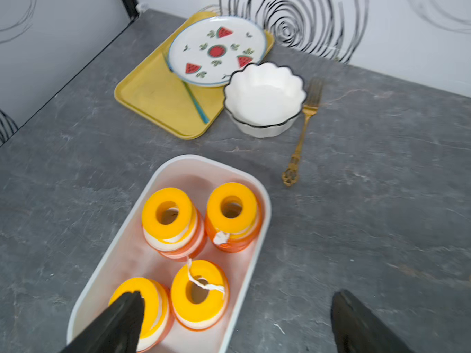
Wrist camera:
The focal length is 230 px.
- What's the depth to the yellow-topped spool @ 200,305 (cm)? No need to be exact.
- 25 cm
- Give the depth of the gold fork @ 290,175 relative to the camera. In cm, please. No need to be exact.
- 37 cm
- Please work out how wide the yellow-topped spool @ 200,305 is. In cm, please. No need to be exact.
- 6 cm
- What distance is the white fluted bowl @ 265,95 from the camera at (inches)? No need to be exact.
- 17 in
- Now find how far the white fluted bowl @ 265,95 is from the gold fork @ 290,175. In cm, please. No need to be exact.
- 16 cm
